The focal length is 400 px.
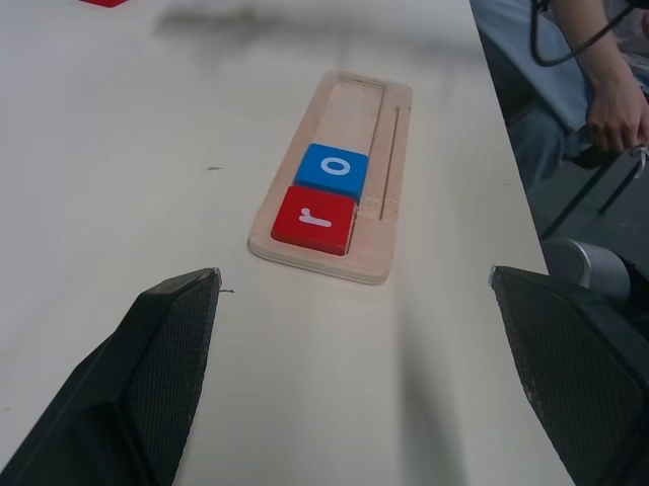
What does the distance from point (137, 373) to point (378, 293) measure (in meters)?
0.13

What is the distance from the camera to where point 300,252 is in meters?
0.18

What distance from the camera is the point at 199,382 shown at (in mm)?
87

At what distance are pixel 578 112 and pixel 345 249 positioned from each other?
0.80 m

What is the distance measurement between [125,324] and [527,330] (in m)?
0.08

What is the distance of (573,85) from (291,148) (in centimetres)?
77.6

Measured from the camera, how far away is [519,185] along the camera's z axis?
0.25 meters

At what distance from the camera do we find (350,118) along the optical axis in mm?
267

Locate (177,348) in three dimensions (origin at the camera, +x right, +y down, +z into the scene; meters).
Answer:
(-0.028, 0.020, 0.075)

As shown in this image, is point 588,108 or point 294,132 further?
point 588,108

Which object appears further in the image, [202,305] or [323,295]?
[323,295]

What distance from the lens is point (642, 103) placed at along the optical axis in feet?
2.37

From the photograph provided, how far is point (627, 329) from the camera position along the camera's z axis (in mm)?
67

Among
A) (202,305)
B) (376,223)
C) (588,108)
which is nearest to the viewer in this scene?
(202,305)

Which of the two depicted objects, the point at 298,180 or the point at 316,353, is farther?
the point at 298,180

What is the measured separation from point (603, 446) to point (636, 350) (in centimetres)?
1.7

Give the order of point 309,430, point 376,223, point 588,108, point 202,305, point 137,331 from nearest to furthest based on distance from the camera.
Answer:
1. point 137,331
2. point 202,305
3. point 309,430
4. point 376,223
5. point 588,108

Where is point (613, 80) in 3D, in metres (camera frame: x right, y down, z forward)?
(0.531, -0.304, 0.725)

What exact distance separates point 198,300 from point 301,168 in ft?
0.45

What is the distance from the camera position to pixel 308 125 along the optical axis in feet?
0.85

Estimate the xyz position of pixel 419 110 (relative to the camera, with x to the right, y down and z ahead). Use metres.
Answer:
(0.068, -0.096, 0.285)

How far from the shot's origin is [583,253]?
1.099 ft

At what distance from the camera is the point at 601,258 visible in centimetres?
33.7
